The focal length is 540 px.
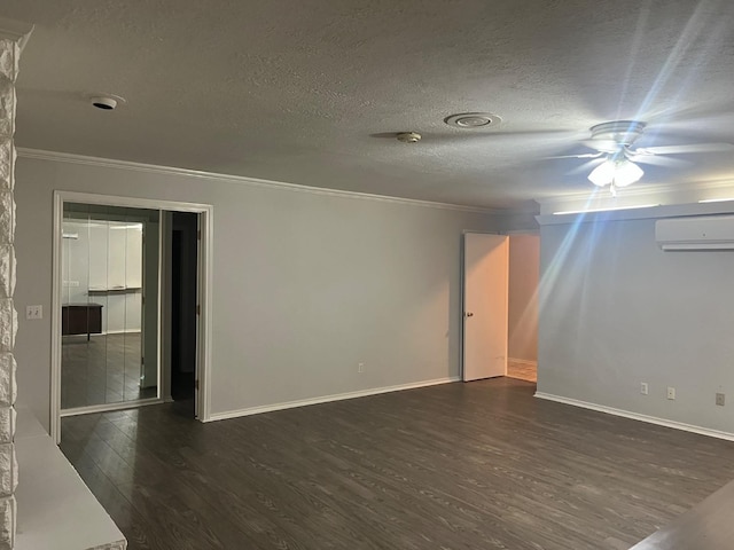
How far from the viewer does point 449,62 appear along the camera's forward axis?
89.3 inches

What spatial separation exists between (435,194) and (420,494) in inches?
140

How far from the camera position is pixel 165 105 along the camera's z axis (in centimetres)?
293

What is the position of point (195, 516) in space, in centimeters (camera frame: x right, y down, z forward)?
(-100, 141, 314)

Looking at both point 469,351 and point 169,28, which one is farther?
point 469,351

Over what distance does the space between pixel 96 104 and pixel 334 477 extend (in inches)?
109

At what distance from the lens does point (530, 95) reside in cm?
265

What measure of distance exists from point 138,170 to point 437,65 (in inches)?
130

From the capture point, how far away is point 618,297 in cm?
568

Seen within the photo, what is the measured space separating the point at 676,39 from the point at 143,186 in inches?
163

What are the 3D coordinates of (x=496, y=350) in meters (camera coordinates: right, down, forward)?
(1.81, 1.05, 7.52)

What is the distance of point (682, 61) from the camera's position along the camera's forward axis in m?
2.18

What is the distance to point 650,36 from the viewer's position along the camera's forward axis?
6.42 ft

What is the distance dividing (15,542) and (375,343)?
448 centimetres

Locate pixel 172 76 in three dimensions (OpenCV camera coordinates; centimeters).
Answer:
(-90, -92, 248)

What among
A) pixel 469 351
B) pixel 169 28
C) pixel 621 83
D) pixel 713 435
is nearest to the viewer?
pixel 169 28

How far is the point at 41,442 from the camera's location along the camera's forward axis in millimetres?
3326

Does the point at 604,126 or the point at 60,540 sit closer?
the point at 60,540

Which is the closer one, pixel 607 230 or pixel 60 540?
pixel 60 540

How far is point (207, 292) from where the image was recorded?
16.5ft

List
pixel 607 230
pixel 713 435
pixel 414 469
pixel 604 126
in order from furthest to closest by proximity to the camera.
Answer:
pixel 607 230, pixel 713 435, pixel 414 469, pixel 604 126

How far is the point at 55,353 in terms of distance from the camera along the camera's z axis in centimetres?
428

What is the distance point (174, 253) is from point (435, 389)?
4.10 meters
